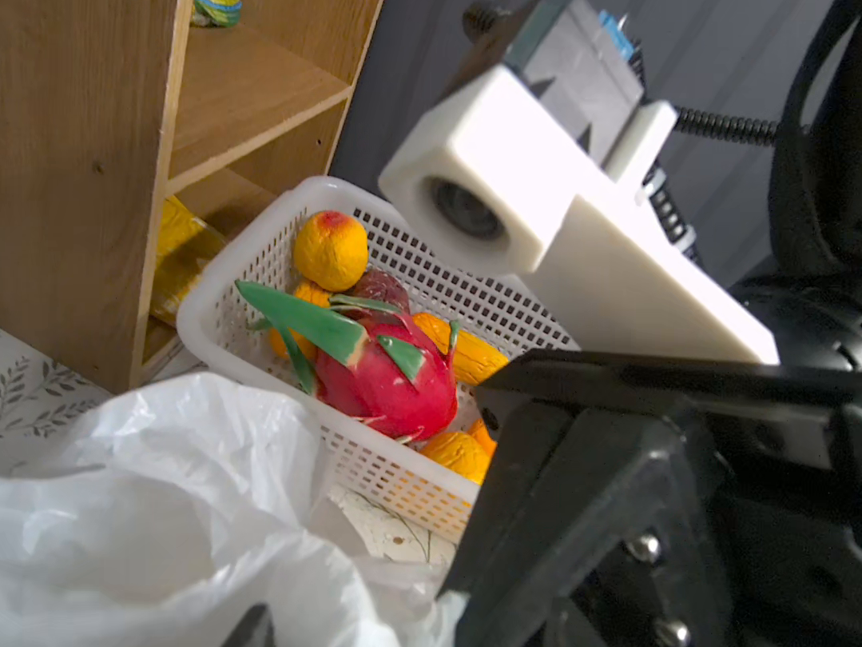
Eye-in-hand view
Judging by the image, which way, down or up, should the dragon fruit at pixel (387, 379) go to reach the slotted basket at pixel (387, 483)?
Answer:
down
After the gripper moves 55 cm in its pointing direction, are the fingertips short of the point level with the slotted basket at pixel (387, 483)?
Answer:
No.
